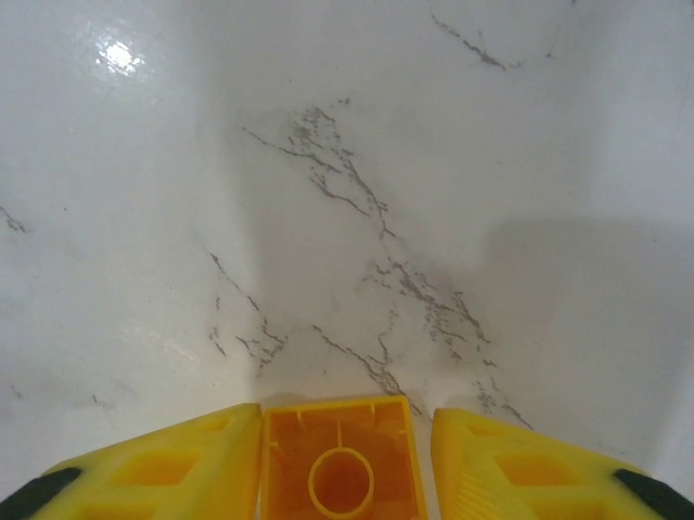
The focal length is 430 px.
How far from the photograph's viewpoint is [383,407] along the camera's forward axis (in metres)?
0.098

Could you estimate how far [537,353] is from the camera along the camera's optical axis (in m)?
0.102

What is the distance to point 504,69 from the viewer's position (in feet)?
0.296

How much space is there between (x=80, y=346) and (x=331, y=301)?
0.193 ft

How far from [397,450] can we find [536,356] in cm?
4.0

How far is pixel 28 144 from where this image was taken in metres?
0.090

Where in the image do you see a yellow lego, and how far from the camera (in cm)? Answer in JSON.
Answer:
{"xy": [342, 439], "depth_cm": 9.9}

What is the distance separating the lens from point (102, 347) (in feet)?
0.322

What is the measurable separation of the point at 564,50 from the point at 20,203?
122 millimetres

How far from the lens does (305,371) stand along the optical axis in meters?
0.101

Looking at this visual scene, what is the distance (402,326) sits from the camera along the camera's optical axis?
0.326ft

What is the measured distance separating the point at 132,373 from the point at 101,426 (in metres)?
0.016

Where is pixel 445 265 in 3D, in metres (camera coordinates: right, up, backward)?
(0.022, -0.001, -0.097)

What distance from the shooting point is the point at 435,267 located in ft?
0.319

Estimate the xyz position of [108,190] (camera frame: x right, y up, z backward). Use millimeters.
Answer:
(-52, 16, -92)
